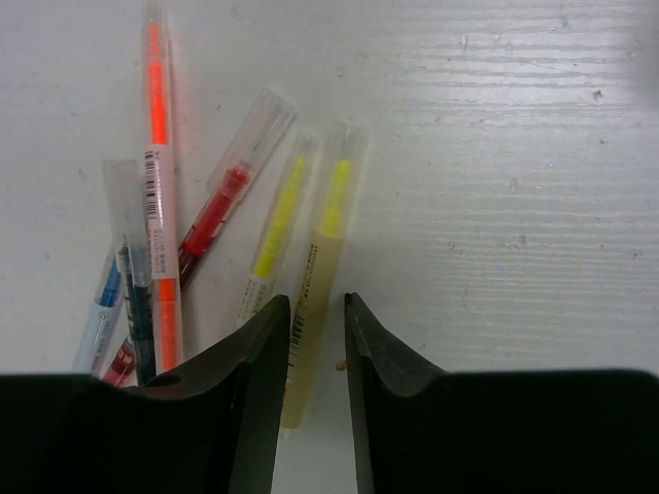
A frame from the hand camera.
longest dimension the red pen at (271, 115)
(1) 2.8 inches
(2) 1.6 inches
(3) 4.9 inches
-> 1
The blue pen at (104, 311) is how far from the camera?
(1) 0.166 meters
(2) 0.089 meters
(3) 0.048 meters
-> 1
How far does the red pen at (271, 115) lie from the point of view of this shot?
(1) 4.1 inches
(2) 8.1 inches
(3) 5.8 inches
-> 3
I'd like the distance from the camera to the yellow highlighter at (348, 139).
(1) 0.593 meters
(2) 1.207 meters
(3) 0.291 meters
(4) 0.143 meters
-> 4
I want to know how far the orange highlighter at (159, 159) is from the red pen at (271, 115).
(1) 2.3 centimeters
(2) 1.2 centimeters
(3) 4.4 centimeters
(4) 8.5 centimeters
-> 3
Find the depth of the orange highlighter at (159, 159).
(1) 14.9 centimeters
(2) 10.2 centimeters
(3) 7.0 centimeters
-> 1
